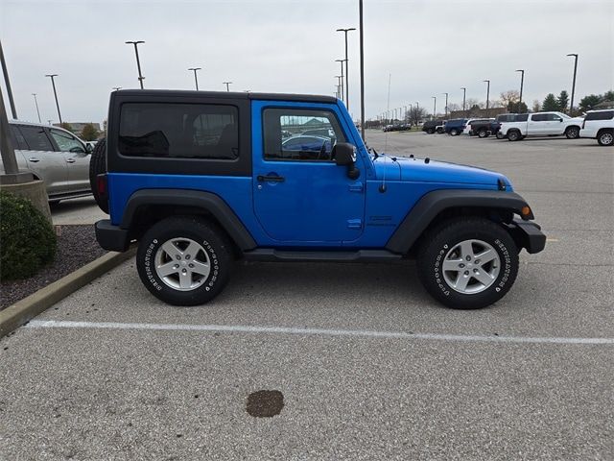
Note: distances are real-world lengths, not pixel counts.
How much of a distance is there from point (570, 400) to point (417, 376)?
2.92ft

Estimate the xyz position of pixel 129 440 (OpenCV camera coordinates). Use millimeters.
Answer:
(-947, 1122, 2328)

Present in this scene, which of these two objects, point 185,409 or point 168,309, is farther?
point 168,309

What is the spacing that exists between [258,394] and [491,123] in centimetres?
4275

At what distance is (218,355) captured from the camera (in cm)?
315

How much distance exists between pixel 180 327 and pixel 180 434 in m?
1.31

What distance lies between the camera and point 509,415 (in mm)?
2504

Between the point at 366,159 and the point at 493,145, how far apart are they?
27.8 metres

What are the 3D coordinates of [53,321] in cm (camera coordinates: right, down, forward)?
(-215, 77, 369)

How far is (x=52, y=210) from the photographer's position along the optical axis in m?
9.45

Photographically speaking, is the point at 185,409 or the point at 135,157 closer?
the point at 185,409

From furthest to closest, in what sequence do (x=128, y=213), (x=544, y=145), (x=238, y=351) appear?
(x=544, y=145) → (x=128, y=213) → (x=238, y=351)

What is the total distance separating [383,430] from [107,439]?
4.88ft

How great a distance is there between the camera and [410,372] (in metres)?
2.94

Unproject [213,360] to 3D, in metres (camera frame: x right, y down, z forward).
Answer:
(-0.66, 0.92, 3.09)

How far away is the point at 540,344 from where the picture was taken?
3.28 m

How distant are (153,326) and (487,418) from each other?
2601 millimetres

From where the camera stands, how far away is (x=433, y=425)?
242 cm

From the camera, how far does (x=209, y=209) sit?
3.79 meters

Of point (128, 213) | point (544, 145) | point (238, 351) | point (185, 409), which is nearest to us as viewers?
point (185, 409)

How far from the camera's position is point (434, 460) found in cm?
218

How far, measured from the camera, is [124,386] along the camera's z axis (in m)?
2.79
